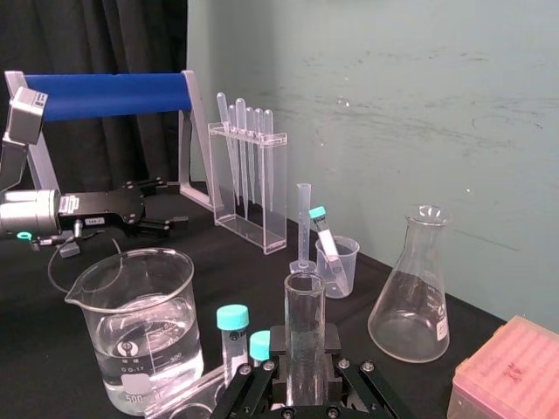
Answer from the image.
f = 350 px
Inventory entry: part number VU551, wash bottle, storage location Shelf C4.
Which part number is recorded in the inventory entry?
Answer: VU551
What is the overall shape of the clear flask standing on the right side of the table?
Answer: The flask is conical, with a wide base that tapers to a narrow neck.
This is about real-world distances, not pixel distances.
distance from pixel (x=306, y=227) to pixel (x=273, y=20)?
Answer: Approx. 76.8cm.
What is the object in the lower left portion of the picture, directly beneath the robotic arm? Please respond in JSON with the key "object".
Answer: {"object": "glass beaker"}
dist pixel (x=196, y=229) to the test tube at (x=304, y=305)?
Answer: Approx. 54.8cm.
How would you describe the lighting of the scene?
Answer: Moderate, fairly even indoor lighting
